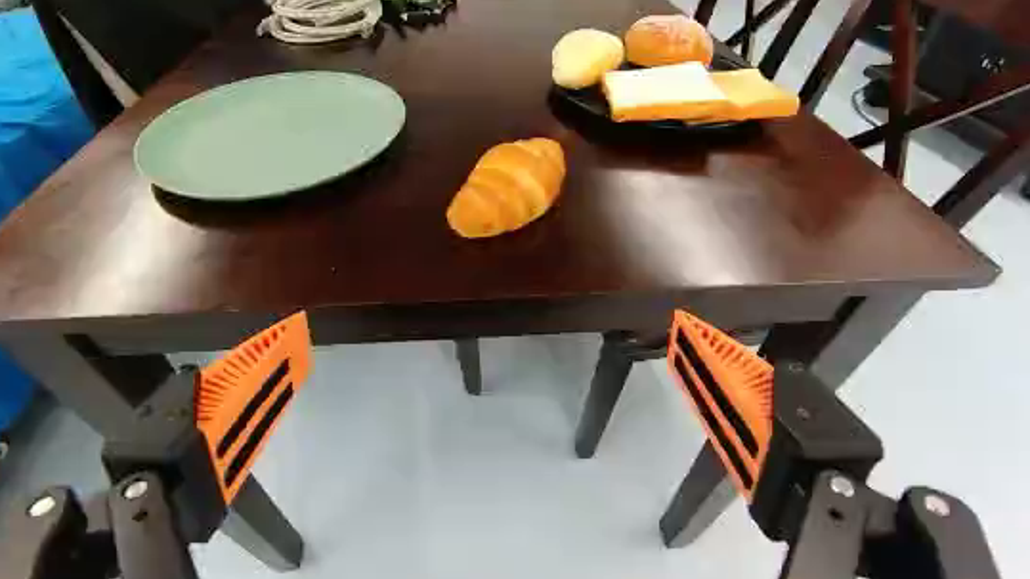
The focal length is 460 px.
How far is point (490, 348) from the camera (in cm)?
109.0
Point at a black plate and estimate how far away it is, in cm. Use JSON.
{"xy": [711, 128], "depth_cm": 45.3}
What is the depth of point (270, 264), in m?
0.330
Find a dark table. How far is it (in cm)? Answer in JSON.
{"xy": [430, 272], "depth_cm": 32.5}
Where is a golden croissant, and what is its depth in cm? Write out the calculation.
Pixel: (509, 186)
Edges: (495, 146), (516, 229)
Size in pixels = √((516 − 495)² + (229 − 146)²) = 86 px
Actual size ≈ 6.9 cm
Distance from the camera = focal length × actual size / size in pixels = 460 × 6.9 / 86 = 36.9 cm
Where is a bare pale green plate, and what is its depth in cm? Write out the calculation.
Pixel: (270, 136)
Edges: (133, 157), (406, 118)
Size in pixels = √((406 − 133)² + (157 − 118)²) = 276 px
Actual size ≈ 24.9 cm
Distance from the camera = focal length × actual size / size in pixels = 460 × 24.9 / 276 = 41.5 cm
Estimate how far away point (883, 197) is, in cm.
39.2
